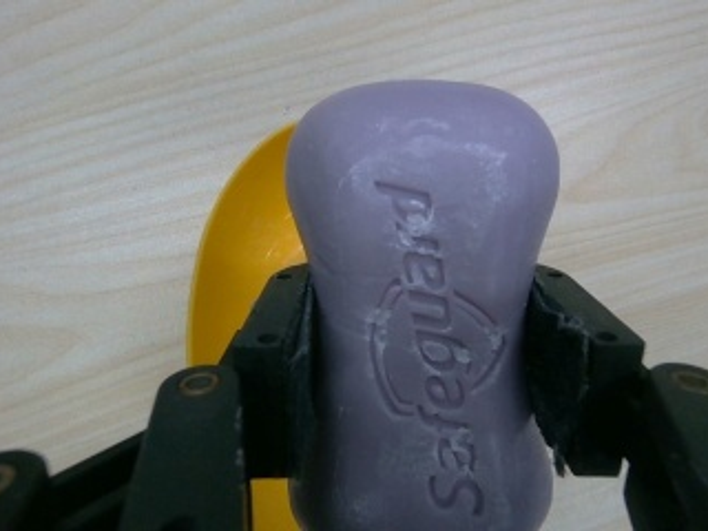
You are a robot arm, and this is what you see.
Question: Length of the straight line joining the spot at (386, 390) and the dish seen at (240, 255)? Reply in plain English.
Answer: ~86 mm

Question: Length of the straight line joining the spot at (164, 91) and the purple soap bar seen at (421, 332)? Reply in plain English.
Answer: ~170 mm

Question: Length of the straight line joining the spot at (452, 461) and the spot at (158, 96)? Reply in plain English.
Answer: ~184 mm

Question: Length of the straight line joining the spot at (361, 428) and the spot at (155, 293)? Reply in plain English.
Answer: ~140 mm

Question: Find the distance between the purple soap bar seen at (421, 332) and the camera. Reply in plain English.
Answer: Estimated at 75 mm.

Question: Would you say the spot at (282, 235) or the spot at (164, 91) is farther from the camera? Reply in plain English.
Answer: the spot at (164, 91)

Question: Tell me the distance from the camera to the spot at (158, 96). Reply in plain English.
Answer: Roughly 197 mm from the viewpoint.

